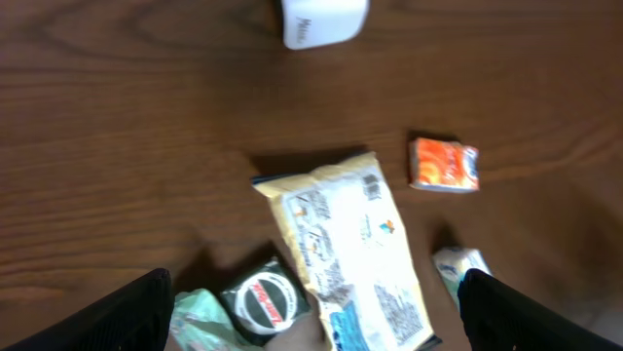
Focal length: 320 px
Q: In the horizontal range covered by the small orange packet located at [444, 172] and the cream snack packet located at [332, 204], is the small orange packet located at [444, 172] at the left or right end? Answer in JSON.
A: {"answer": "right"}
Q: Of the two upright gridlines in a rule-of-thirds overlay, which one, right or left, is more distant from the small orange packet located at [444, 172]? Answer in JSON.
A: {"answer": "left"}
